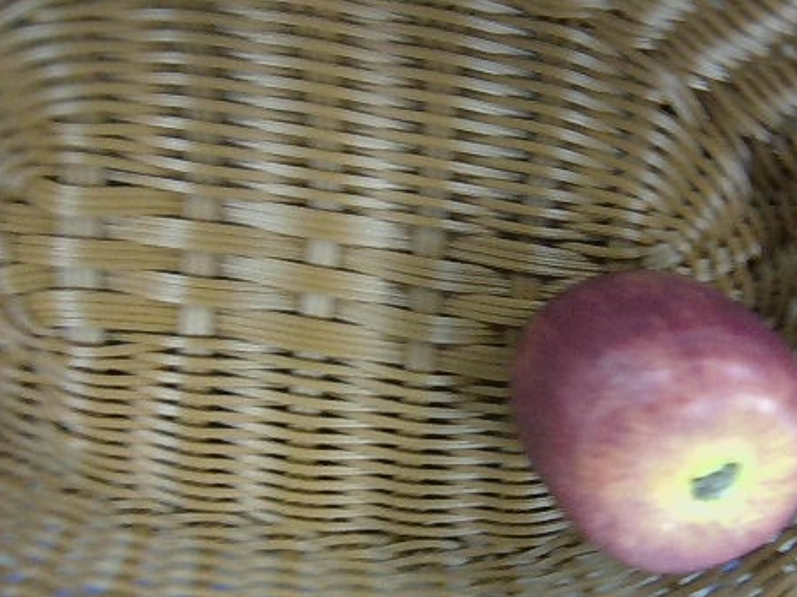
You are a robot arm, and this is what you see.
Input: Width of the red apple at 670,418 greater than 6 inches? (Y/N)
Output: N.
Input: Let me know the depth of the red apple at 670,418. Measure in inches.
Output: 7.9 inches.
